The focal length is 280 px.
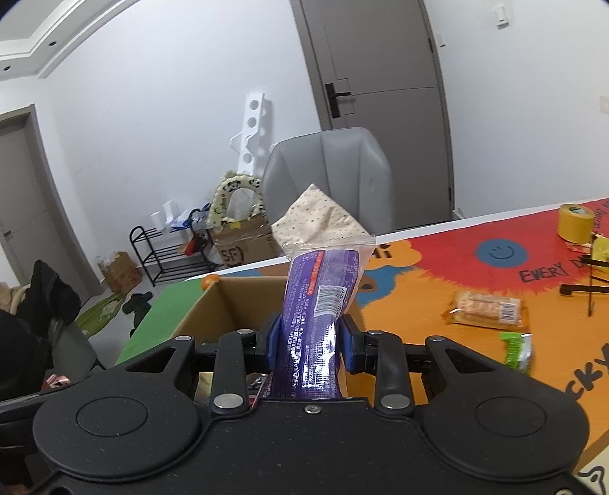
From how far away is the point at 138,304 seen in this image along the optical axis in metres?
1.803

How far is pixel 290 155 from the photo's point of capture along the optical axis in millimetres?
1004

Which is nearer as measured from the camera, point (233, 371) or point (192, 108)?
point (233, 371)

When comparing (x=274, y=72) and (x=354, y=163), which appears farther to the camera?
(x=274, y=72)

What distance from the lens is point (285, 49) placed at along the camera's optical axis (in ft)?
4.792

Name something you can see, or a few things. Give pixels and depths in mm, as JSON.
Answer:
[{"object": "open cardboard box", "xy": [228, 301], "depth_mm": 314}, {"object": "long purple snack packet", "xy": [322, 301], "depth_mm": 132}, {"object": "grey chair", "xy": [343, 168], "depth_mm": 987}, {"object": "wrapped biscuit pack", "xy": [487, 307], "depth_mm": 276}, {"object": "green wrapper", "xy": [518, 348], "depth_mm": 210}]

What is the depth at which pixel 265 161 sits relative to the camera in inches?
70.00

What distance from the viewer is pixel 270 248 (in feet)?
5.805

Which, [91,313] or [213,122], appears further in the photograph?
[91,313]

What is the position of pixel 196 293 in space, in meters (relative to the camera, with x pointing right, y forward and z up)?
(-0.216, 0.494, -0.078)

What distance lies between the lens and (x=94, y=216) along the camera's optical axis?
78.82 inches

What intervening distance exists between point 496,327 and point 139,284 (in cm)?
258.9

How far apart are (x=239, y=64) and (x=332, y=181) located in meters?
1.184

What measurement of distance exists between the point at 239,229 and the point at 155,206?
0.863 metres

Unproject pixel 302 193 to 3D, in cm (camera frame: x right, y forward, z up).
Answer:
(-3.7, 102.7, 21.1)

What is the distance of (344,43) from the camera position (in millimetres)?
1431

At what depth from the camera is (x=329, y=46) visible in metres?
1.443

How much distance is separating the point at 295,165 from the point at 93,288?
8.126 ft
